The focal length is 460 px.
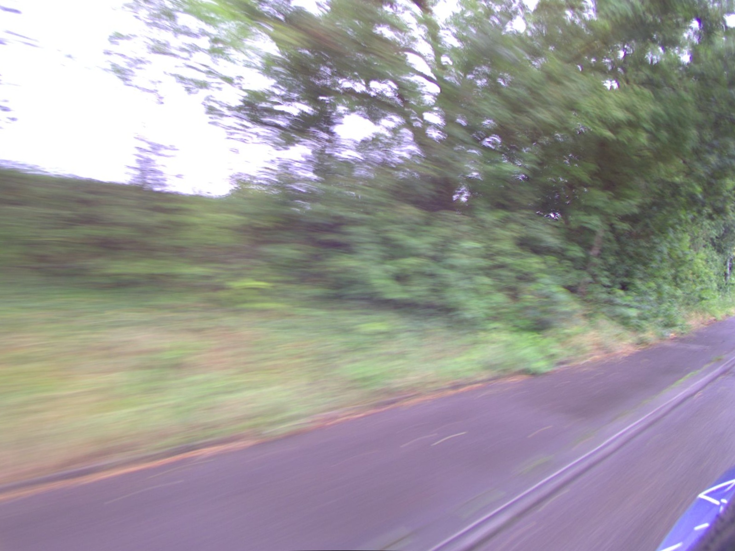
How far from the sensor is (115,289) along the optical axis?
15.0ft

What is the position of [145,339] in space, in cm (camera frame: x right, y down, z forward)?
(-204, 56, 412)

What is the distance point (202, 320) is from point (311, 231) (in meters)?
2.05

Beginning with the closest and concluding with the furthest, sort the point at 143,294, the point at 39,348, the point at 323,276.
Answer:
the point at 39,348 → the point at 143,294 → the point at 323,276

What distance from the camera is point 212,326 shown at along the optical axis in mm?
4639

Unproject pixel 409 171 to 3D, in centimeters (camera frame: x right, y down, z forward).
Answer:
(61, -148, 673)

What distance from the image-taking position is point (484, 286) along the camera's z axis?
7.16 metres

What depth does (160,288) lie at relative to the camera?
474 centimetres

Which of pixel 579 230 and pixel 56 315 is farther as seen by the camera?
pixel 579 230

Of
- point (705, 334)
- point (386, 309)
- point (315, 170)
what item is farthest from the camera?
point (705, 334)

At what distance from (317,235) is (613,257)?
8950mm

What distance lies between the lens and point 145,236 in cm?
449

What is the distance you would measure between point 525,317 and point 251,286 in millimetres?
4856

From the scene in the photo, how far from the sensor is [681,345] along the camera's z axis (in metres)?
9.37

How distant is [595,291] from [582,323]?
3022 mm

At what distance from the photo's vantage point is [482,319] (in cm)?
712

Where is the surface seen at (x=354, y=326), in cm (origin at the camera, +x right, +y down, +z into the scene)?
(-16, 59, 556)

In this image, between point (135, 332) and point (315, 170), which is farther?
point (315, 170)

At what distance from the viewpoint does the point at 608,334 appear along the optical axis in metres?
8.86

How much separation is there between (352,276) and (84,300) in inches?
120

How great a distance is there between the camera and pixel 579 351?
24.3ft

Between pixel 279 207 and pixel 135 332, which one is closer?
pixel 135 332

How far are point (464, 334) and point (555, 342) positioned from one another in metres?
1.44
